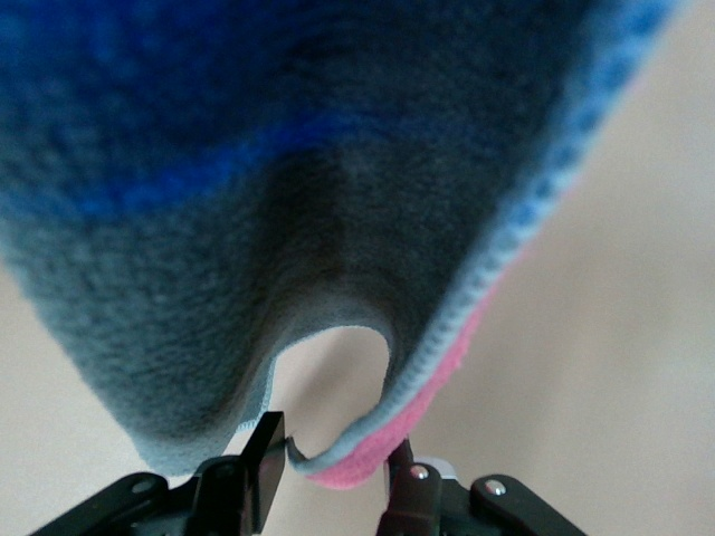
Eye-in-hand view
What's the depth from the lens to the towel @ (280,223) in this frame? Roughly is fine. 95 millimeters
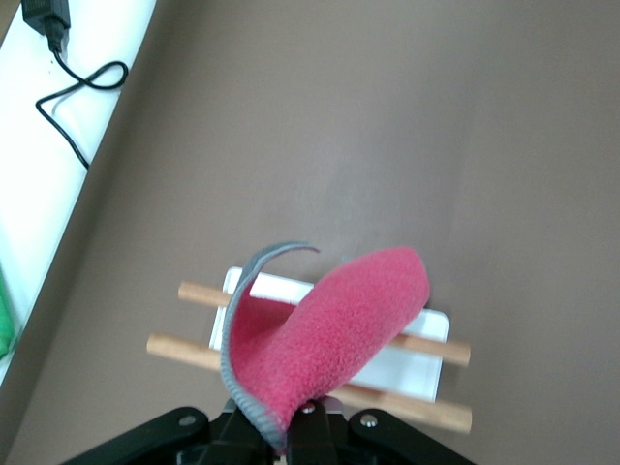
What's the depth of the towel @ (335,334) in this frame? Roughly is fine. 148 millimeters
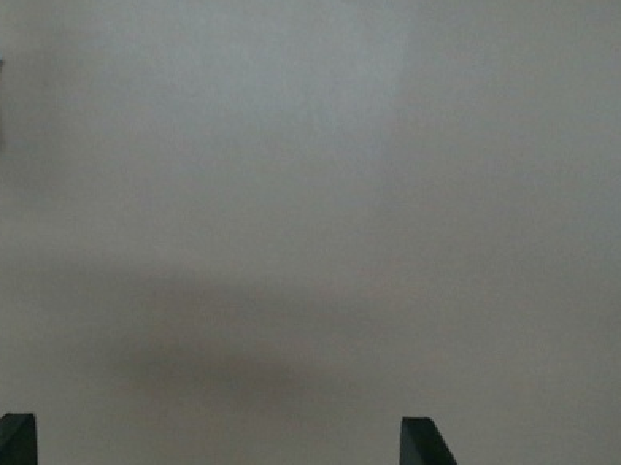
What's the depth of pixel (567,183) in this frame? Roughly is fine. 590 millimeters
